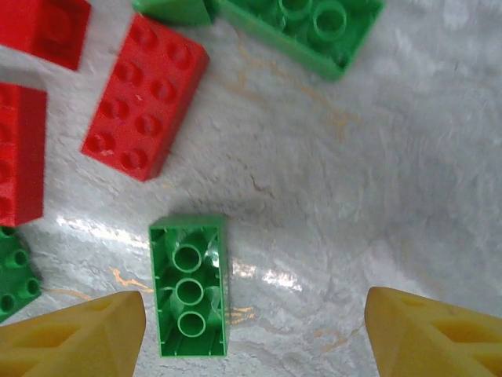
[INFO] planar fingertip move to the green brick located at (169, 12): 3.5 cm to the left, then 8.4 cm up
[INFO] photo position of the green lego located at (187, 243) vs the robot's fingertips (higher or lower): higher
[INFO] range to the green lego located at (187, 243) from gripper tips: 5.3 cm
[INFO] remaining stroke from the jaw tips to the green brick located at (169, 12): 7.6 cm
